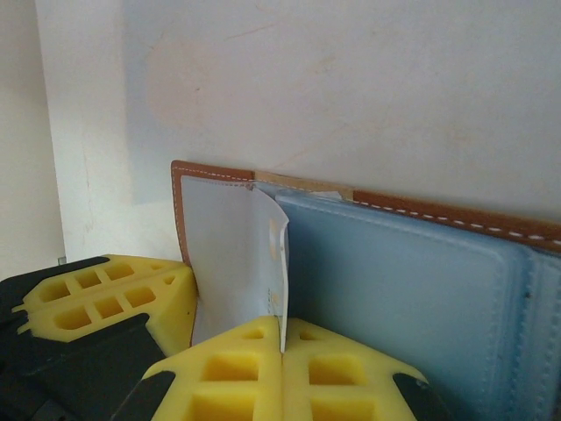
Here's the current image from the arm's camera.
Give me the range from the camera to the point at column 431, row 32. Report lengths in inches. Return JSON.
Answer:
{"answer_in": 2.6}
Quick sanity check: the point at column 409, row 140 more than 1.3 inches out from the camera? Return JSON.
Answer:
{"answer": true}
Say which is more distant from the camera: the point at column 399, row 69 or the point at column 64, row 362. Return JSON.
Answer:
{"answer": "point at column 64, row 362"}
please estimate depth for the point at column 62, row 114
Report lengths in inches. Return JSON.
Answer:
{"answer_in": 15.3}
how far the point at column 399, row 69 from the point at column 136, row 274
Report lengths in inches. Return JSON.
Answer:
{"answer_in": 5.0}
